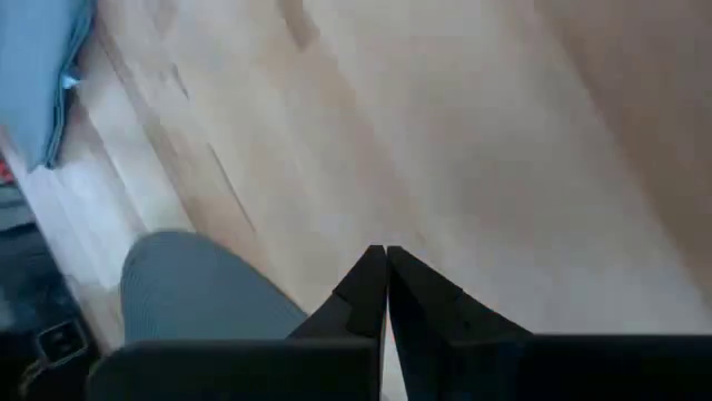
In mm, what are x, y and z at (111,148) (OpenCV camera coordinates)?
(-180, -39, 270)

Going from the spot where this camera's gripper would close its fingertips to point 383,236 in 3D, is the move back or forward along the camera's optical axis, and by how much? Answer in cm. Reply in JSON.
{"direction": "forward", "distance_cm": 3.1}

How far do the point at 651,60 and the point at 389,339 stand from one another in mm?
126

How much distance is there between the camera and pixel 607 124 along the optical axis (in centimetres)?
8.9

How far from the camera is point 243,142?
17.5 centimetres

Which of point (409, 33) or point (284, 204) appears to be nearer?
point (409, 33)

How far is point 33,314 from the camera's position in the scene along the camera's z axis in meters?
0.463

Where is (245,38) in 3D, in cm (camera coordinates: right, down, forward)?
(-4.5, -7.0, 15.5)

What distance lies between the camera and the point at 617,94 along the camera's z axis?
0.086 metres

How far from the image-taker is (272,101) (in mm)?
156

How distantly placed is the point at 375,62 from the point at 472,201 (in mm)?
56

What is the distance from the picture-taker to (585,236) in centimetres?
9.9

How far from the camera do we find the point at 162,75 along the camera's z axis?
201 mm

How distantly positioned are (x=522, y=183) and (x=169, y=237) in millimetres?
229

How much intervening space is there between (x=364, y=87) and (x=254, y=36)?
0.059m

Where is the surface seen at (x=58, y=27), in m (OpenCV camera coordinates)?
(-0.192, -0.113, 0.235)

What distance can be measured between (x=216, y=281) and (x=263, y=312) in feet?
0.141

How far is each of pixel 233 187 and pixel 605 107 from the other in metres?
0.162

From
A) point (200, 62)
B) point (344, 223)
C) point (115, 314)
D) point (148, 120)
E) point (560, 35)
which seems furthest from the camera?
point (115, 314)

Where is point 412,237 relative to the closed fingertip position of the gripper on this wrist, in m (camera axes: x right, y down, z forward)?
(0.012, -0.005, 0.024)

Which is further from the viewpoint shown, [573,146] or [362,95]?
[362,95]

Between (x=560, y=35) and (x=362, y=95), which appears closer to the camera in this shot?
(x=560, y=35)

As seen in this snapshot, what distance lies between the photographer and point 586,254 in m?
0.100

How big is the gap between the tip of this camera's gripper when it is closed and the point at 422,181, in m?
0.032

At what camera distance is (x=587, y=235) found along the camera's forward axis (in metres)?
0.098

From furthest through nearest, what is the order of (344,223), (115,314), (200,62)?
(115,314)
(200,62)
(344,223)

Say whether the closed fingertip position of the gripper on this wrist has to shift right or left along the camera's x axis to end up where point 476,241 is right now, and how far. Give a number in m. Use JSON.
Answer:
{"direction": "right", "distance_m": 0.031}
